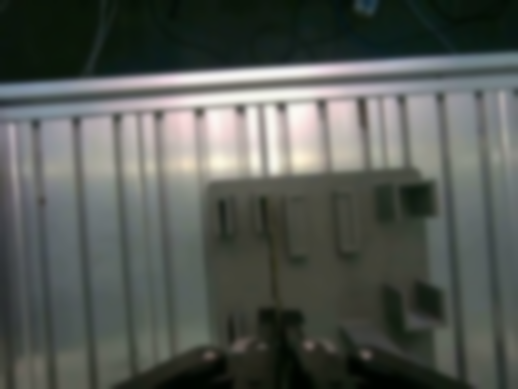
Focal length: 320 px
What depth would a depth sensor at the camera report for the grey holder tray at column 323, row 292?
30.1 centimetres or so.

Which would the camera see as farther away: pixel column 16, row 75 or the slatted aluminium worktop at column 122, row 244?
The more distant is pixel column 16, row 75.

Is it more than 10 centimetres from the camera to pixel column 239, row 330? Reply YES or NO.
YES.

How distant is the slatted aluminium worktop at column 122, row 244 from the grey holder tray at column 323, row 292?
About 19.7 centimetres.

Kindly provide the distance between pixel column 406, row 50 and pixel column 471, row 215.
105.8 centimetres

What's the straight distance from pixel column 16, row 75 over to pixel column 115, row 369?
Roughly 123.9 centimetres.

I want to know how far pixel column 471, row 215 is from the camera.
Its depth is about 31.2 centimetres.

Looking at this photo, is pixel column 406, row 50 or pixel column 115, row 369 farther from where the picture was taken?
Pixel column 406, row 50, I'd say.

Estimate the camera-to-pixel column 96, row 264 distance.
About 30.5 centimetres from the camera.

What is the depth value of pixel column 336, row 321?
The depth is 30.1 centimetres.

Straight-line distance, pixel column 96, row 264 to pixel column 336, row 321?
Around 23.5 centimetres, point to point.

